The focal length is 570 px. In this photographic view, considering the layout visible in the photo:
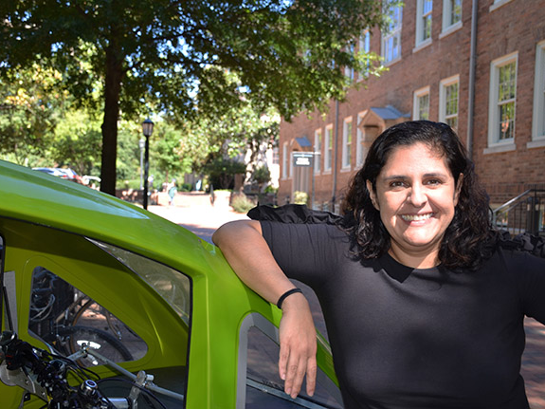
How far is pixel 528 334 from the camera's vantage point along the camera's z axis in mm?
6429

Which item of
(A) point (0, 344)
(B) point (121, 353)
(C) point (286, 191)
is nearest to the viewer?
(A) point (0, 344)

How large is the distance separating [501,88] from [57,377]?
1549 cm

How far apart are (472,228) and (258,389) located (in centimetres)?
92

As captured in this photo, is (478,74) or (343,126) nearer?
(478,74)

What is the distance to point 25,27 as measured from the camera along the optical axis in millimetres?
10670

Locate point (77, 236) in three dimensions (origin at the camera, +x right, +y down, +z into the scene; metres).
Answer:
(-0.70, 0.12, 2.04)

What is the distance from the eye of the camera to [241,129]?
39.0m

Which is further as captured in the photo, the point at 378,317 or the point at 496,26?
the point at 496,26

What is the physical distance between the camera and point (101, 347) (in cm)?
286

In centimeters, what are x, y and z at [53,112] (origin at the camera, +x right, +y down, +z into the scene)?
(-1162, -488, 3005)

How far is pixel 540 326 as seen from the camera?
6.83 meters

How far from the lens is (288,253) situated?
187cm

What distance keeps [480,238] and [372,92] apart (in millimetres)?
21561

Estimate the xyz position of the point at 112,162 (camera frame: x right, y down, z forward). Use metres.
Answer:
(-3.46, -0.90, 12.25)

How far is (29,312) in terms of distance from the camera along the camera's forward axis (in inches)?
85.9

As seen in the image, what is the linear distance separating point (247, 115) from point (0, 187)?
37284 mm

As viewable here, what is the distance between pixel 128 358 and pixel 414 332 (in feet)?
4.91

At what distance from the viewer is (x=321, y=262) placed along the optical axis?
6.23 feet

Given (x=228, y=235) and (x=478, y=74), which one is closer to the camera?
(x=228, y=235)

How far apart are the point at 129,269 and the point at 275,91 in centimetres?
1175

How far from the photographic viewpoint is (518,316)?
188 centimetres

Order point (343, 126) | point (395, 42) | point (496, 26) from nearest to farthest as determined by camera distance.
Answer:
point (496, 26), point (395, 42), point (343, 126)
